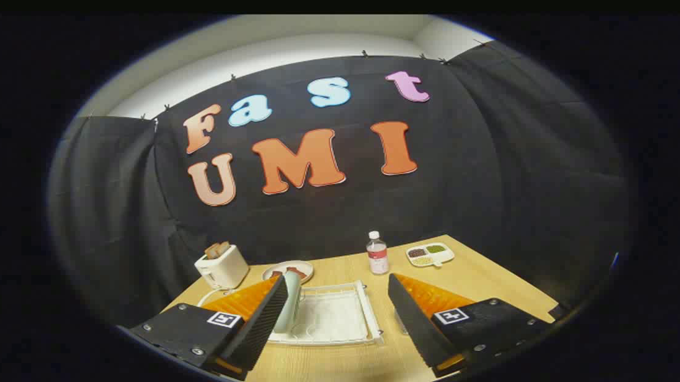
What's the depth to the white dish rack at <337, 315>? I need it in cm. 40 cm from the camera.
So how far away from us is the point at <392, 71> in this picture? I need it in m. 0.77 m from the camera.
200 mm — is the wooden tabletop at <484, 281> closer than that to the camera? No
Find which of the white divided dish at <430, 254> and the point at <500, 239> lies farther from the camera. the point at <500, 239>
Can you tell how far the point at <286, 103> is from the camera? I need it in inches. That's 32 in.
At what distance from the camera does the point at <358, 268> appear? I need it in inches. I'd say 26 in.
